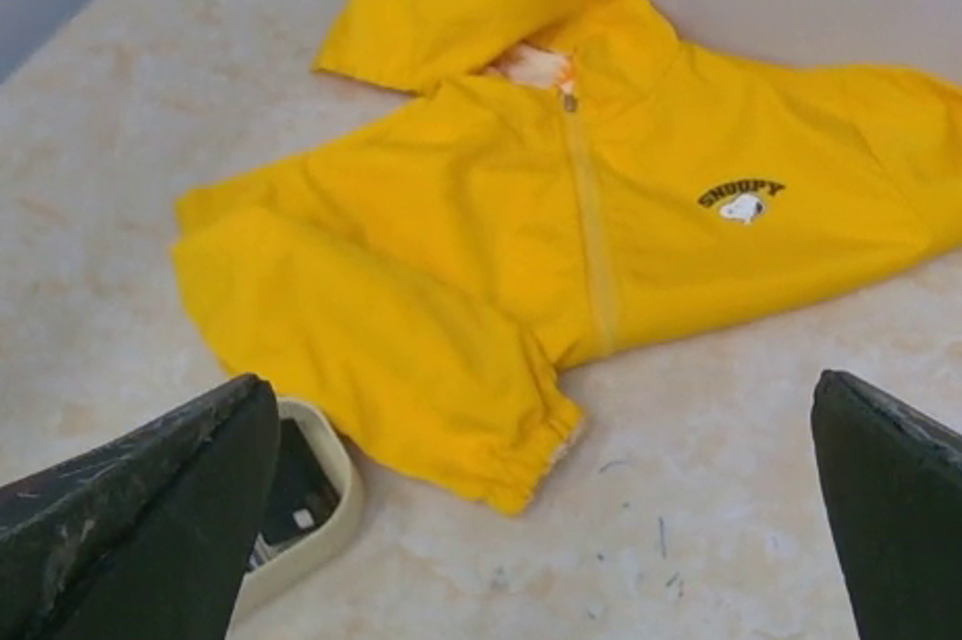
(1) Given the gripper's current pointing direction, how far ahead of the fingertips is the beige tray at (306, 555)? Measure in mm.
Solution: 129
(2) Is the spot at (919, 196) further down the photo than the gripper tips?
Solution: no
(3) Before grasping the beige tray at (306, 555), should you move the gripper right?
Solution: no
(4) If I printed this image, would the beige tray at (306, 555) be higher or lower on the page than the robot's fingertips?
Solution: lower
